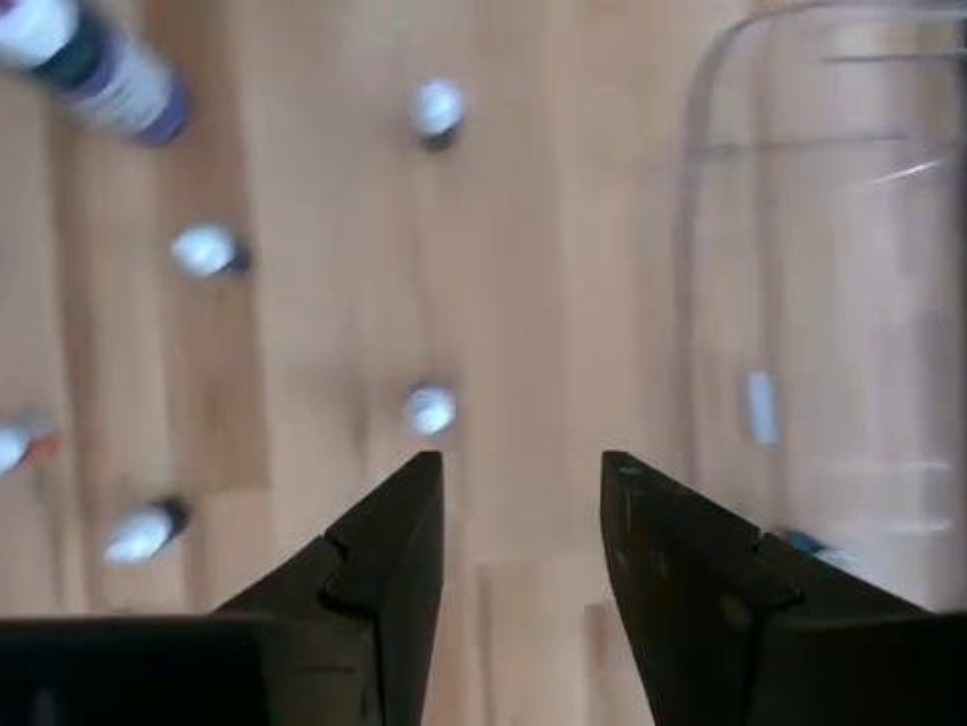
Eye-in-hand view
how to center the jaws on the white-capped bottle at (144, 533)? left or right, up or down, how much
left: 13.6 centimetres, down: 9.5 centimetres

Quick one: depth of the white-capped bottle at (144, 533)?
25.3 centimetres

